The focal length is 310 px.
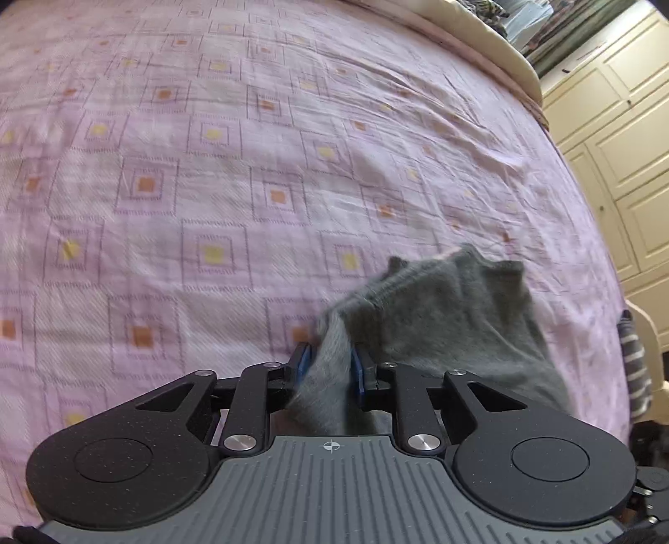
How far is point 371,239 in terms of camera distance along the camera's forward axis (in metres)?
0.21

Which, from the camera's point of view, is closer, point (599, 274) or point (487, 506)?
point (487, 506)

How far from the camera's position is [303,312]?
0.17 m

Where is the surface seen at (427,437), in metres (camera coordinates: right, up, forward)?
(0.022, -0.036, 0.062)

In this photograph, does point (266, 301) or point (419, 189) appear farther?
point (419, 189)

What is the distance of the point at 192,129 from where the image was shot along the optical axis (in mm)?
176

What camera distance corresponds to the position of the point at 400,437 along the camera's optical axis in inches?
2.47

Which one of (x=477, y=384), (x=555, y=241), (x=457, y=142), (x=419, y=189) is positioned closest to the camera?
(x=477, y=384)

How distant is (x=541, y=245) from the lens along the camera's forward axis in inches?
13.08

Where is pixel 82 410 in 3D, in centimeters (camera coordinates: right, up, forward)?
(-11.5, -6.0, 10.0)

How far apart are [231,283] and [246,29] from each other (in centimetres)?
28.4

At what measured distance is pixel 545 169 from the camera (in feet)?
1.57

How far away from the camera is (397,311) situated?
160mm

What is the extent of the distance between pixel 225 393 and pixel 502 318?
0.18m

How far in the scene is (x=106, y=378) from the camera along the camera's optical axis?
11.2cm

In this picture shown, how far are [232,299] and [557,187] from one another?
0.62m

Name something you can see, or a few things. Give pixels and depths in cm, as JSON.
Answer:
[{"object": "bedspread", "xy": [208, 167], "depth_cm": 17.3}, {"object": "grey knit garment", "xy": [452, 309], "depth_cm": 17.4}]

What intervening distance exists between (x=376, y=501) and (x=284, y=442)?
0.99 inches
